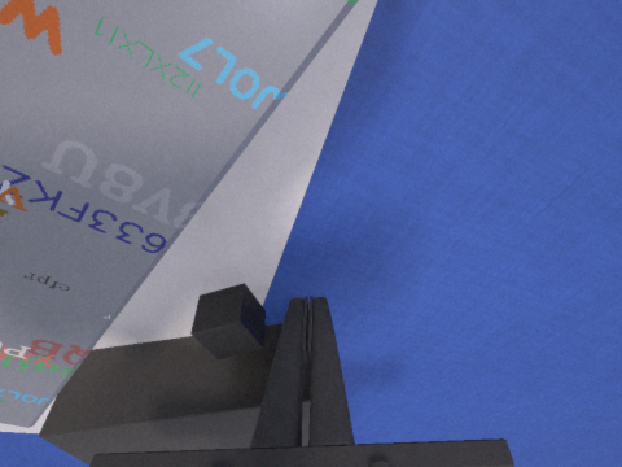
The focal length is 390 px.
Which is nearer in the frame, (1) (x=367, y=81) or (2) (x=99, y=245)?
(2) (x=99, y=245)

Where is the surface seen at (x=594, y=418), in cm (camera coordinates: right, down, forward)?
(17.3, 11.3, 22.7)

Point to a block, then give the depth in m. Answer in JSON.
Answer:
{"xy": [165, 398], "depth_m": 0.134}

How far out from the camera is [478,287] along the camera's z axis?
13.8cm

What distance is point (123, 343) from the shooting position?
0.501ft

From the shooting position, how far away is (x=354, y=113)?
9.3 centimetres

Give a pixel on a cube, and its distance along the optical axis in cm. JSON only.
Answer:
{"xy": [230, 322], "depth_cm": 12.0}

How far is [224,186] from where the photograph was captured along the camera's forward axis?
4.13 inches

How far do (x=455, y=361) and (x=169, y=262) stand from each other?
5.11 inches

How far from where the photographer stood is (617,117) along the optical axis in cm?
9.4

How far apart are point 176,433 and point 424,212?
0.363 ft

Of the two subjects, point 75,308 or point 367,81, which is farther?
point 367,81

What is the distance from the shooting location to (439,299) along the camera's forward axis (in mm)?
142

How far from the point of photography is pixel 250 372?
0.135 metres

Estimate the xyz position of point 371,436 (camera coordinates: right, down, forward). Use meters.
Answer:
(0.036, 0.120, 0.229)

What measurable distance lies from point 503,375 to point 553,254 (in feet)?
0.279

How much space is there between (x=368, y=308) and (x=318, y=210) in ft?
0.167

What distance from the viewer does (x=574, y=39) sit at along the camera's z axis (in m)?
0.081
